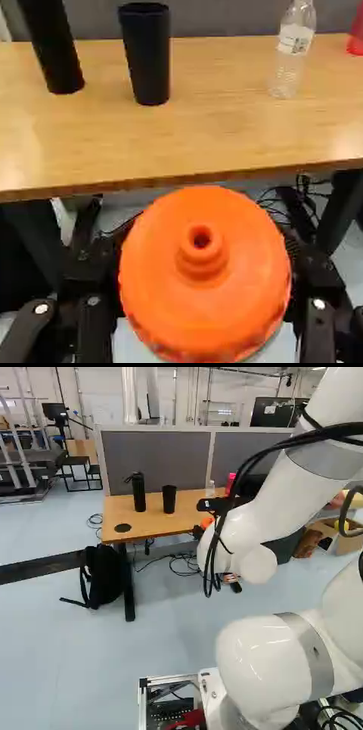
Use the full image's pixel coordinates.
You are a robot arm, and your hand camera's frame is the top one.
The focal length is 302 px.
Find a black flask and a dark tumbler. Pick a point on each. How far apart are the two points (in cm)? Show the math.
Black flask: pixel (42, 17), depth ≈ 52.3 cm
Dark tumbler: pixel (145, 55), depth ≈ 52.6 cm
Difference in the image plane ≈ 19.1 cm
Depth difference = 52.6 − 52.3 = 0.3 cm
Total distance = √(difference in the image plane² + depth difference²) = √(19.1² + 0.3²) = 19.1 cm
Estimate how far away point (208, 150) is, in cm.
49.7
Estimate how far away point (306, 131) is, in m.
0.54
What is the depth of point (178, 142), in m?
0.51
